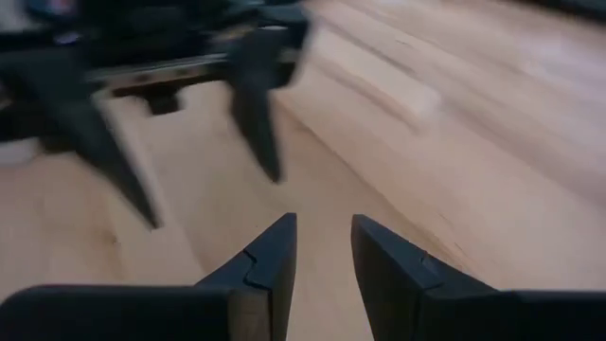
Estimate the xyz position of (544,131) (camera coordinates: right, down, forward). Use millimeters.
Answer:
(211, -36, 263)

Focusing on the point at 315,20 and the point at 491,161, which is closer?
the point at 491,161

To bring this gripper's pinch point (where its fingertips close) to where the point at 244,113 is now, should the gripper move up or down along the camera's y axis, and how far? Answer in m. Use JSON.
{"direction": "up", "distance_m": 0.049}

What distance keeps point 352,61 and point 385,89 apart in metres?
0.068

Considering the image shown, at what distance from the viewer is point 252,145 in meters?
0.154

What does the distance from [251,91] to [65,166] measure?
24.5 cm

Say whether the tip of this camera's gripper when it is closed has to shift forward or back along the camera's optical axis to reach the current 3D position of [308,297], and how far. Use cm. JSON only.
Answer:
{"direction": "forward", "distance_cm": 8.1}

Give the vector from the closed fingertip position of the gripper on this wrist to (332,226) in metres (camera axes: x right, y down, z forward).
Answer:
(0.013, 0.021, 0.113)

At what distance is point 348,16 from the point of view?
447 millimetres

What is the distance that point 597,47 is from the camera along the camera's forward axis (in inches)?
13.22

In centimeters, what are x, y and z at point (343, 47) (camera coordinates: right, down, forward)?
(5.4, -15.8, 38.9)

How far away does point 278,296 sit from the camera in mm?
70

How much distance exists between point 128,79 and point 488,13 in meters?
0.460

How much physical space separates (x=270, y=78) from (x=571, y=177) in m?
0.236

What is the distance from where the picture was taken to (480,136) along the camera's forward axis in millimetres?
266

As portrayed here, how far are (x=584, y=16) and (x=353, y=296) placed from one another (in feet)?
1.518

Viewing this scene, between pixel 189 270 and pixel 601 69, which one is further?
pixel 601 69

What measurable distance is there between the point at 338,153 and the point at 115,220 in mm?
191

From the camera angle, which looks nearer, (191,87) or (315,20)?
(191,87)

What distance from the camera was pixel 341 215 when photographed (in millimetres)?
227

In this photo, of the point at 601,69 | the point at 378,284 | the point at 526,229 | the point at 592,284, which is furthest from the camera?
the point at 601,69

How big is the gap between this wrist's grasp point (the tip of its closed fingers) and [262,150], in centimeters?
5.7

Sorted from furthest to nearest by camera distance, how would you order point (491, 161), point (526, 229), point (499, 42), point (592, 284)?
point (499, 42) > point (491, 161) > point (526, 229) > point (592, 284)

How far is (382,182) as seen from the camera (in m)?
0.244

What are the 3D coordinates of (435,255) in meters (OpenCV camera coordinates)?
(0.088, 0.055, 0.201)

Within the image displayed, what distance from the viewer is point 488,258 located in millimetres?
196

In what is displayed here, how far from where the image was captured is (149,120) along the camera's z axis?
0.328m
